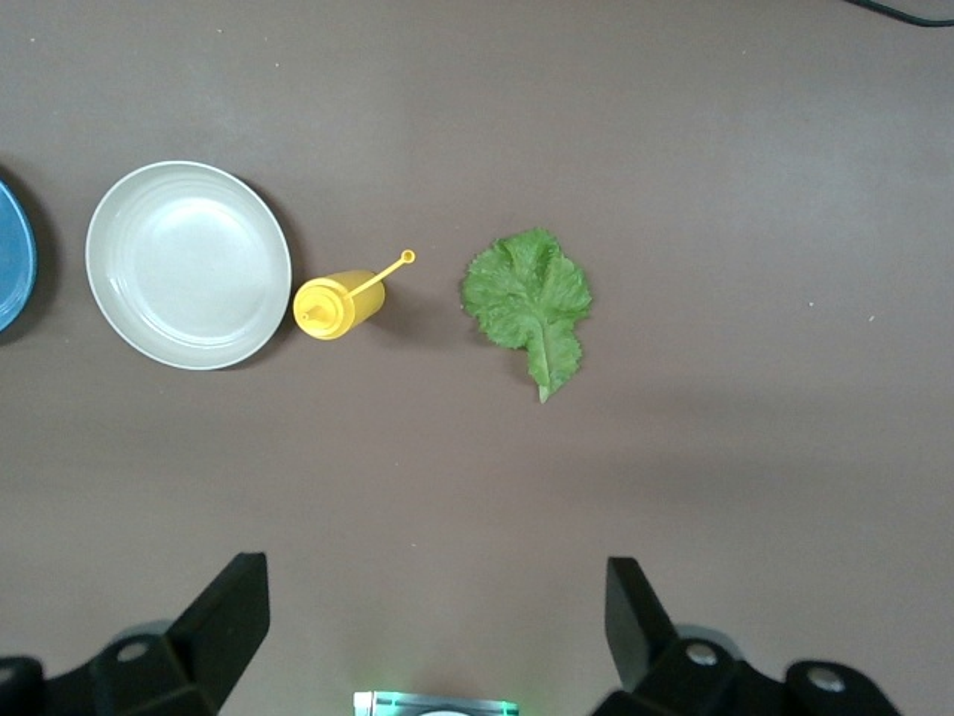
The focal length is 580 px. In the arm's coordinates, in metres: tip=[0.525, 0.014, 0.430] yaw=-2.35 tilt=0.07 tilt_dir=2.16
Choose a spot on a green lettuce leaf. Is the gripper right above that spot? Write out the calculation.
Green lettuce leaf: pixel (525, 291)
Going straight down, the gripper lands at: (472, 340)
Offset right in the picture: about 0.053 m
Offset up in the picture: about 0.050 m
Picture right, in the arm's axes = (cos(yaw), sin(yaw)) = (cos(-2.35), sin(-2.35)) = (-0.703, -0.711)
Picture up, in the arm's axes = (-sin(yaw), cos(yaw)) = (0.711, -0.703)
Move = offset right * picture right + offset up * picture up = 0.053 * (-0.703, -0.711) + 0.050 * (0.711, -0.703) = (-0.002, -0.073) m
Goal = tip + move = (0.525, 0.014) + (-0.002, -0.073) = (0.523, -0.059) m
Length of the move = sqrt((-0.002)^2 + (-0.073)^2) = 0.073 m
Lined up (within 0.02 m)? 0.073 >= 0.02, so no
